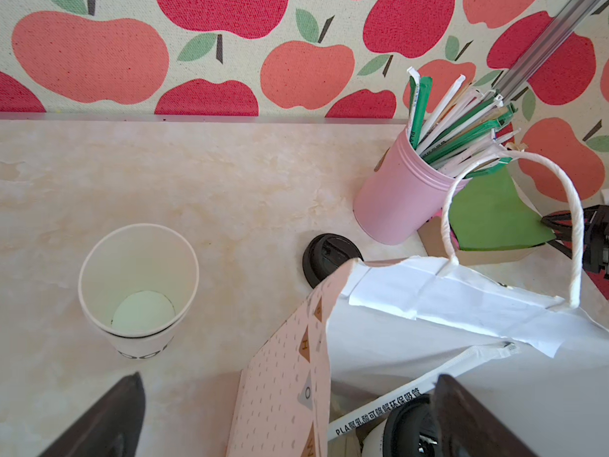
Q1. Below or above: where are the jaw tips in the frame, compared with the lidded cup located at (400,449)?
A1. above

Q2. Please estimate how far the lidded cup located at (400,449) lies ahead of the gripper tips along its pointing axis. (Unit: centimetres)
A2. 8.2 centimetres

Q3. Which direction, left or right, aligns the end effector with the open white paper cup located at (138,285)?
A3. left

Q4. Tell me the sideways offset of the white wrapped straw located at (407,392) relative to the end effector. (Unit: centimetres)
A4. right: 9.7 centimetres

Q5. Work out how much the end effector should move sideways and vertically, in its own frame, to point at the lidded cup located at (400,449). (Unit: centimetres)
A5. right: 8.5 centimetres and down: 18.1 centimetres

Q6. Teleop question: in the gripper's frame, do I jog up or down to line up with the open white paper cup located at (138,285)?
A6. down

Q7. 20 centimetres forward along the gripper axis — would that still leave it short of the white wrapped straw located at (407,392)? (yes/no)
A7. no

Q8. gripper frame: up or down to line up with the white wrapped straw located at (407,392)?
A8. down

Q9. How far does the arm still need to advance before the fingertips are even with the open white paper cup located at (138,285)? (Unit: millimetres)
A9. 210 millimetres

